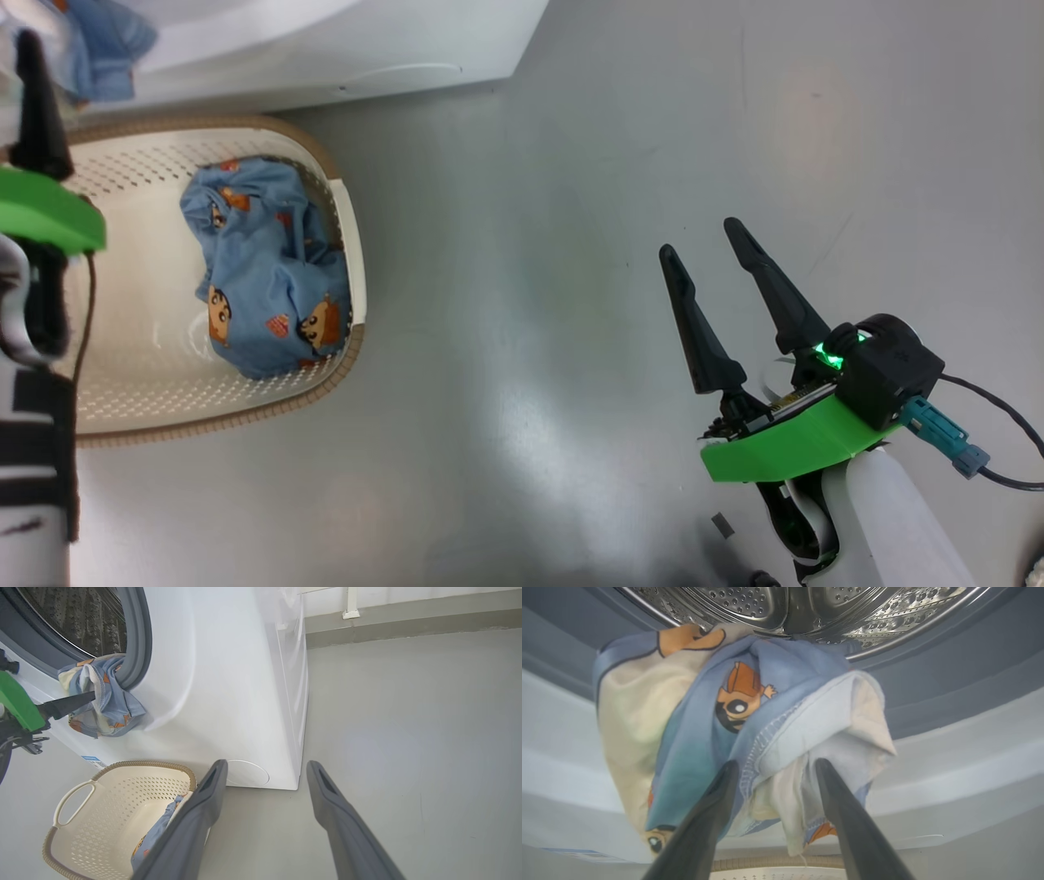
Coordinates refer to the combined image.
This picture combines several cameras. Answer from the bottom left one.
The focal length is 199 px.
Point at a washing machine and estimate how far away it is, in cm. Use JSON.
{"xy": [236, 688], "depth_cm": 25.9}
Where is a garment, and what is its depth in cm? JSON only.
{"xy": [110, 700], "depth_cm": 31.1}
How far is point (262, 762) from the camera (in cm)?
37.5
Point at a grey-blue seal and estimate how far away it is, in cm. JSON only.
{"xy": [141, 635], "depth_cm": 25.1}
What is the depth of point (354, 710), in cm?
57.6
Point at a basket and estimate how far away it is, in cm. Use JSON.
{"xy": [142, 765], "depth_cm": 44.3}
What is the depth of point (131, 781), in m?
0.494
